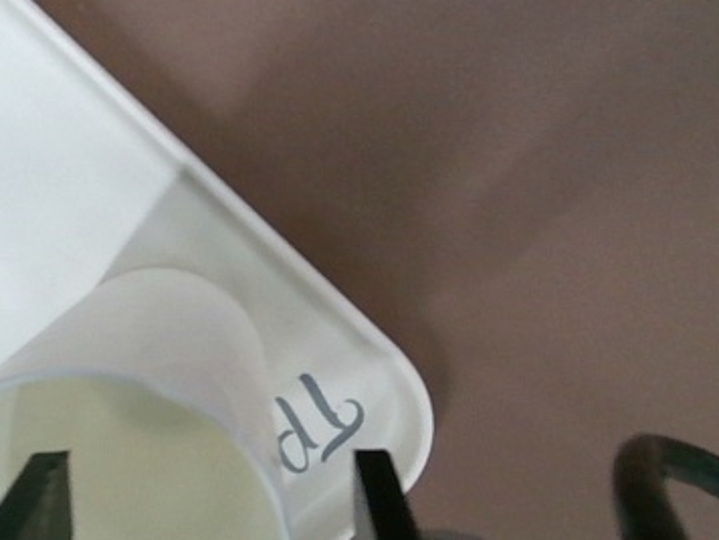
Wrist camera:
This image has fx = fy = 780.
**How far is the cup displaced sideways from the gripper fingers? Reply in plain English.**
Relative to the jaws, the side-to-side position of the cup is 0.4 inches to the left.

